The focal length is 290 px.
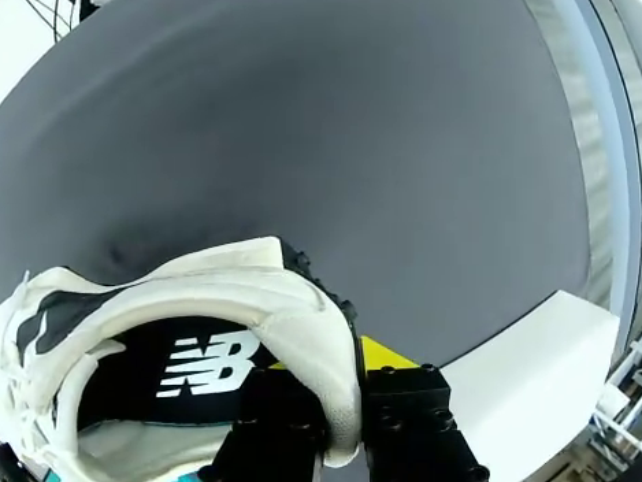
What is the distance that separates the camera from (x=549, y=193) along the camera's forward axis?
1.104ft

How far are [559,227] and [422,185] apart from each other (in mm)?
273

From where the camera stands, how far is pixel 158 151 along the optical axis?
0.900ft

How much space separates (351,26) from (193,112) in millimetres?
204

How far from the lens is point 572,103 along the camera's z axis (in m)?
0.313

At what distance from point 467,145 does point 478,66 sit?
0.392ft

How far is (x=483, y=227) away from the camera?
1.090 feet

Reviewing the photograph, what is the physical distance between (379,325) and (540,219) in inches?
11.32

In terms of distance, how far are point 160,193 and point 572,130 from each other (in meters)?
0.616

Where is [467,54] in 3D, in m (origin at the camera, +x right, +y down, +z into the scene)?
(0.188, -0.246, 0.286)

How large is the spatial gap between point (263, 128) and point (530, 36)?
448mm

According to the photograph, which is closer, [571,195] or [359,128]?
[359,128]

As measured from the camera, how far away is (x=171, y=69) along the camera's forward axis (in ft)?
0.840

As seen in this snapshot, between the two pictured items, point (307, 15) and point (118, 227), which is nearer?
point (307, 15)

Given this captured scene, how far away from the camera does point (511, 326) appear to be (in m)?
0.365

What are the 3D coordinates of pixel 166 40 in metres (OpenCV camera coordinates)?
(-0.191, -0.233, 0.246)

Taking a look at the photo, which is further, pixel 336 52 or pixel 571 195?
pixel 571 195

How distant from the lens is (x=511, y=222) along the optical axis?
0.336 meters

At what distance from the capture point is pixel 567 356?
24.8 cm

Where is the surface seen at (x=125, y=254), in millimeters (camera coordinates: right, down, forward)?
(-237, 18, 292)

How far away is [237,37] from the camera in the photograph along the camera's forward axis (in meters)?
0.257
